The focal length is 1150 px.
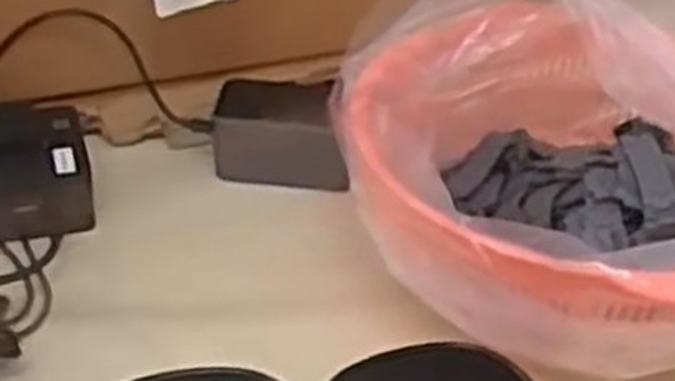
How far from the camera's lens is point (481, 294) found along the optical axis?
0.543m

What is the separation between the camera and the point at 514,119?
70.3cm

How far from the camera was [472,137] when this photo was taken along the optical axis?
0.702m

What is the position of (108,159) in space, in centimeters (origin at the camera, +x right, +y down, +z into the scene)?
(-14.9, -2.0, 76.1)

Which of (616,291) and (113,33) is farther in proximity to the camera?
(113,33)

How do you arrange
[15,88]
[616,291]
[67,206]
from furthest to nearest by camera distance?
[15,88] → [67,206] → [616,291]

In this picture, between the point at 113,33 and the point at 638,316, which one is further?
the point at 113,33

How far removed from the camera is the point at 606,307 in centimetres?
52.5

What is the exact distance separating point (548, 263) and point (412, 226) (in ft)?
0.238

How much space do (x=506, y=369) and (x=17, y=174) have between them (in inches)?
12.02

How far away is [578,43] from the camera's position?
685 millimetres

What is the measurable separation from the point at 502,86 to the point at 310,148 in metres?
0.125

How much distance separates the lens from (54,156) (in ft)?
2.208

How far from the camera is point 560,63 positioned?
2.265 ft

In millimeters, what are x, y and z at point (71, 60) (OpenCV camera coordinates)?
(-168, -83, 744)

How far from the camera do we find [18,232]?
2.202 ft

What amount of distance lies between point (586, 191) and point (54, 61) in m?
0.348

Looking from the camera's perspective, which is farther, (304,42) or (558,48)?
(304,42)

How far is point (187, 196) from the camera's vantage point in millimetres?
738

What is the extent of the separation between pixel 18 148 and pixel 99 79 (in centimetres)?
10.3

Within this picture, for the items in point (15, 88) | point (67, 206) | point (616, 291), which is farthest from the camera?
point (15, 88)

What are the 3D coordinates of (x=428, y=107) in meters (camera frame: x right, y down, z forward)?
(0.054, -0.049, 0.683)

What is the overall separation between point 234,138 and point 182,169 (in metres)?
0.051
